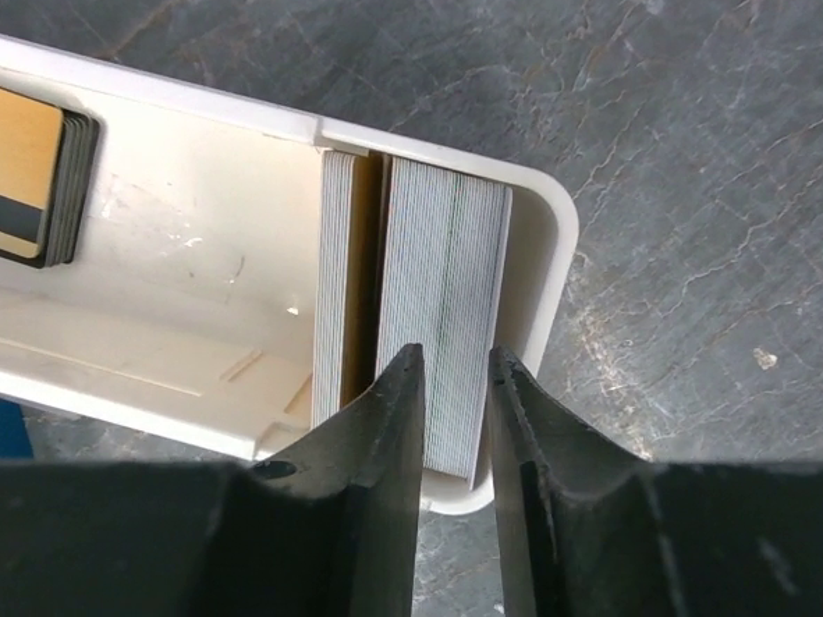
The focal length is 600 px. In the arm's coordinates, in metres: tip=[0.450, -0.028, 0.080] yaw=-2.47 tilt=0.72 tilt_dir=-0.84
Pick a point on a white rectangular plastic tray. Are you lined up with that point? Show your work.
White rectangular plastic tray: at (151, 337)
Going straight down, the gripper lands at: (458, 340)
Offset right in the picture ≈ -0.113 m
Offset up in the picture ≈ -0.011 m
Picture right, in the arm's axes = (cos(yaw), sin(yaw)) = (cos(-2.47), sin(-2.47)) = (-0.783, -0.622)
Picture up, in the arm's axes = (-sin(yaw), cos(yaw)) = (0.622, -0.783)
Move = offset right · picture right + offset up · picture up = -0.113 · (-0.783, -0.622) + (-0.011) · (0.622, -0.783) = (0.082, 0.079) m
Target = tip + move = (0.450, -0.028) + (0.082, 0.079) = (0.532, 0.051) m
Length of the move = √(0.082² + 0.079²) = 0.114 m
Lined up (within 0.02 m)? 0.114 ≥ 0.02, so no
